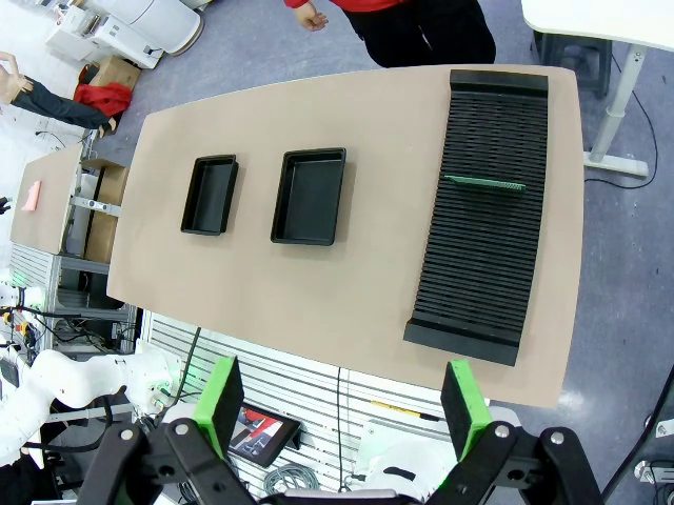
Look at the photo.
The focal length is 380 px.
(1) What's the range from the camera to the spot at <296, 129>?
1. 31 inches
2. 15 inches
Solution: 1
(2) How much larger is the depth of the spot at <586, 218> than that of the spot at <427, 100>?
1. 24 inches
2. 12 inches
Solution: 1
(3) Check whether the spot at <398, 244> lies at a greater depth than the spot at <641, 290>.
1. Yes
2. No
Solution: 2
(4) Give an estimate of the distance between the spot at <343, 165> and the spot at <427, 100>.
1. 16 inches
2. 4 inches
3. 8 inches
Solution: 3
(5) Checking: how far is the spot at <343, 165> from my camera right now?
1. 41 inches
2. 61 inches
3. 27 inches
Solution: 3
